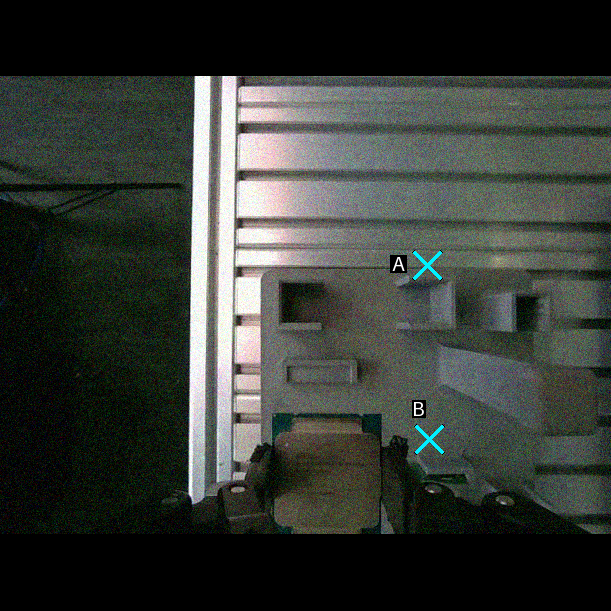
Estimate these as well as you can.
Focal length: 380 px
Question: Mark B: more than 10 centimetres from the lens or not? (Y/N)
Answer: Y.

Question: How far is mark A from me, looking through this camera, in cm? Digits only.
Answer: 30.8

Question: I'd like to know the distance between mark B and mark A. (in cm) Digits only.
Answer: 13.9

